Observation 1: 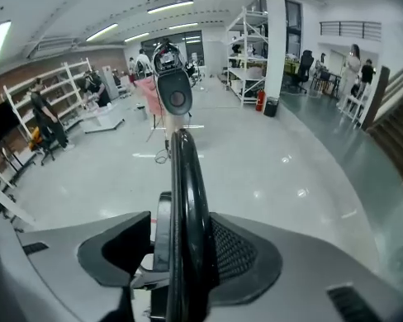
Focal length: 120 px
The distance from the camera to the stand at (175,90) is 3.4ft.
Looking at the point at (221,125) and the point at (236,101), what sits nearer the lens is the point at (221,125).
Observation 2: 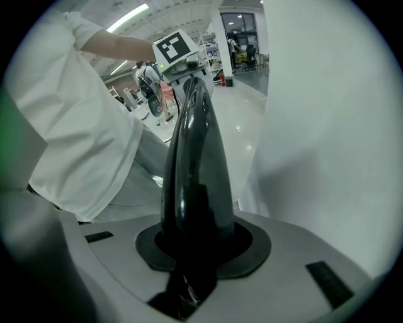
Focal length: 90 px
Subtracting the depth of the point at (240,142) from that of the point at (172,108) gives 4.5ft.
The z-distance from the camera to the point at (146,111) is 10.0ft.
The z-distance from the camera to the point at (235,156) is 3.6ft.
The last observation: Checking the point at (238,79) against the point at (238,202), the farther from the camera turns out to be the point at (238,79).
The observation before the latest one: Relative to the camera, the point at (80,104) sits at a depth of 8.5ft.
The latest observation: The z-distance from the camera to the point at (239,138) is 4.1ft.
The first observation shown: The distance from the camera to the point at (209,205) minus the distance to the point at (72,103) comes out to -4.6ft.
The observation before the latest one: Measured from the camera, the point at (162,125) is 6.9ft away.
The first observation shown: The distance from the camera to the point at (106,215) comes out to 3.1ft.
